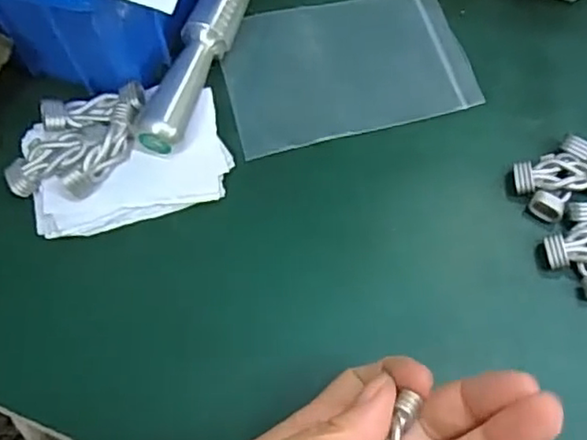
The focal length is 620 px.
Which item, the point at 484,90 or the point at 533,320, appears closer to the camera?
the point at 533,320

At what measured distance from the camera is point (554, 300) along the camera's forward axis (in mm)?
267

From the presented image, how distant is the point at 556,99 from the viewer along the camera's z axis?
30.5 centimetres

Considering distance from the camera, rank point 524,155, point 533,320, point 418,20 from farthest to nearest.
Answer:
point 418,20
point 524,155
point 533,320

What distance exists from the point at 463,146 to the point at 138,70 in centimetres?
15.8

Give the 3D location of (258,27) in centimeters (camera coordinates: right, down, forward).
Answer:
(-1.8, -9.8, 31.9)

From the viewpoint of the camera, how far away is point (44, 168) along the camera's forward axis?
27.3 centimetres

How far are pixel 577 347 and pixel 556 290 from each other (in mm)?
26

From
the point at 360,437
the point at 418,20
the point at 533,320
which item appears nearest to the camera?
the point at 360,437

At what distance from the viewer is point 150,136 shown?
271mm

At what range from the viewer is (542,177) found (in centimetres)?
28.0

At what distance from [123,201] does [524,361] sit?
0.609ft

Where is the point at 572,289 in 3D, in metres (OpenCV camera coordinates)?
(0.125, 0.031, 0.268)

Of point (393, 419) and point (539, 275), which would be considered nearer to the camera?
point (393, 419)

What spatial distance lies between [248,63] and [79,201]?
0.348ft

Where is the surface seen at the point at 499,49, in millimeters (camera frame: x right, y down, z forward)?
(107, -89, 315)

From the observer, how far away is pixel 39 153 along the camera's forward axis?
0.910 feet

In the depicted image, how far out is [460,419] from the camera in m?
0.20

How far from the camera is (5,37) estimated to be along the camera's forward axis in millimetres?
271

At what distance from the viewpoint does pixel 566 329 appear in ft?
0.86

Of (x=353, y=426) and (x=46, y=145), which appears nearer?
(x=353, y=426)

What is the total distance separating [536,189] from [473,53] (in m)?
0.08

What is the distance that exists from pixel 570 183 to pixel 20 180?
0.24 metres
